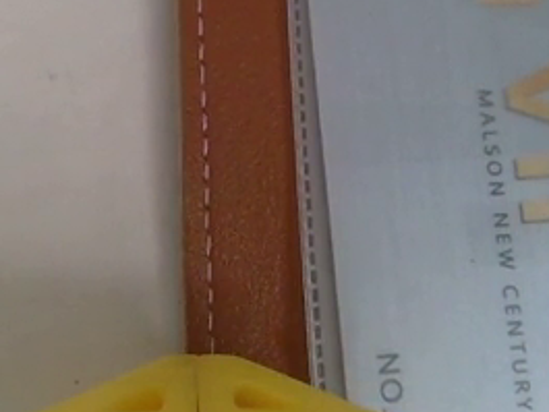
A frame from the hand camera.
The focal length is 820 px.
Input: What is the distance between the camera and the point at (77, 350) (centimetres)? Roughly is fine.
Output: 10cm
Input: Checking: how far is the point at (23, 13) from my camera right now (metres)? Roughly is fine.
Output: 0.10m
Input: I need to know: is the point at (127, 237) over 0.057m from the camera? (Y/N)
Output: Y
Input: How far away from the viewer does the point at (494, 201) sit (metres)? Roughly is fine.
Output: 0.11m
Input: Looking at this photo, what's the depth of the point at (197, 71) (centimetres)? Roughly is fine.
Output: 10cm
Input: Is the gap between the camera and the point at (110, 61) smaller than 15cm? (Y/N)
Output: Y
